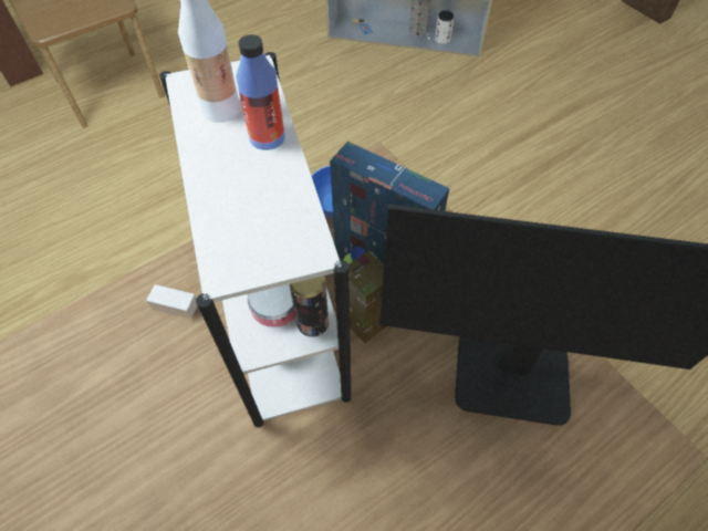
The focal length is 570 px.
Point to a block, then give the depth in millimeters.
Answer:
[172, 301], 1191 millimeters

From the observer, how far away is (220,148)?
83.8 cm

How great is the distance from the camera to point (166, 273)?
4.183 ft

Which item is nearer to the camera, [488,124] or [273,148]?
[273,148]

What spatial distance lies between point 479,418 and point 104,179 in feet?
6.607

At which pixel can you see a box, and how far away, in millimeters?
(365, 295), 1020 millimeters

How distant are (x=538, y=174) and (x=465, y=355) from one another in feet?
5.085

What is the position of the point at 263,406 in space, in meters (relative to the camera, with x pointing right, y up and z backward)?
(-0.173, -0.271, -1.094)

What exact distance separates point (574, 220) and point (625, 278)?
1633 mm

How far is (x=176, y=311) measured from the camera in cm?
119.8

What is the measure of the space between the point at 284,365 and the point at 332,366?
3.75 inches

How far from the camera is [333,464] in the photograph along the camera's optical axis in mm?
1046

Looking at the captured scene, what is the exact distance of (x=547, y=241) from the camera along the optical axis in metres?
0.759

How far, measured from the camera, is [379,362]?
115.6 centimetres

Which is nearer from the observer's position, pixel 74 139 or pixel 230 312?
pixel 230 312

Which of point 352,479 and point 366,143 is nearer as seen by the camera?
point 352,479

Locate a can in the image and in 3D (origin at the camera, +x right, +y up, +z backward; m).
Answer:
(271, 306), at (-0.132, -0.066, -0.913)

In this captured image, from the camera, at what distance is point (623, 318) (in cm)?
88.3

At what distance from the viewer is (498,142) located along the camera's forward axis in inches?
101.53

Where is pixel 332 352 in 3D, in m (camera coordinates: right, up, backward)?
(-0.044, -0.176, -1.156)
